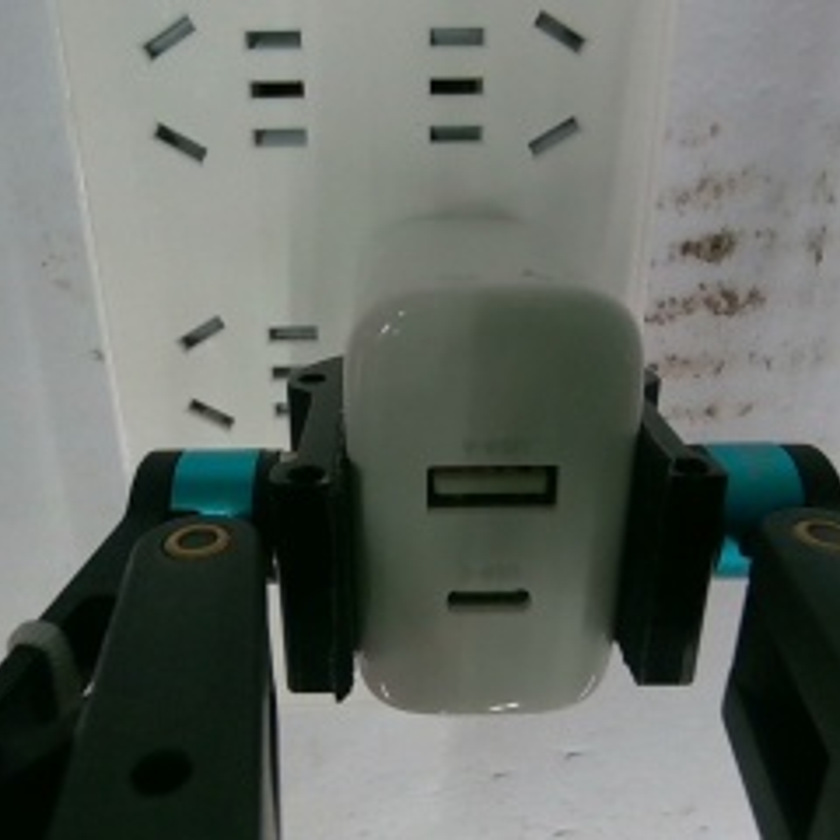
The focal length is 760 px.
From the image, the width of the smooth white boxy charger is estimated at 3 cm.
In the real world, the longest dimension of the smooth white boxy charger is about 6 cm.
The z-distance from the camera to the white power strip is 11 cm.
